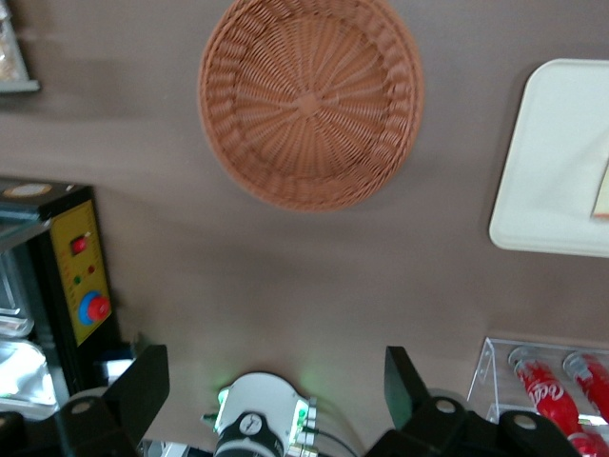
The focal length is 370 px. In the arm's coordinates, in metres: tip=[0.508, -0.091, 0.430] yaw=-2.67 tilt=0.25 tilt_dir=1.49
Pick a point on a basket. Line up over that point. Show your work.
Basket: pixel (309, 96)
Where the gripper would land: (333, 166)
Offset right in the picture ≈ -0.036 m
Offset up in the picture ≈ 0.098 m
Picture right, in the arm's axes = (cos(yaw), sin(yaw)) = (cos(-2.67), sin(-2.67)) = (-0.891, -0.454)
Picture up, in the arm's axes = (-sin(yaw), cos(yaw)) = (0.454, -0.891)
Move = offset right · picture right + offset up · picture up = -0.036 · (-0.891, -0.454) + 0.098 · (0.454, -0.891) = (0.077, -0.071) m
Target = tip + move = (0.508, -0.091) + (0.077, -0.071) = (0.585, -0.162) m
Distance to move = √(0.077² + (-0.071)²) = 0.105 m
Lined up before the move (within 0.02 m)? 0.105 ≥ 0.02, so no
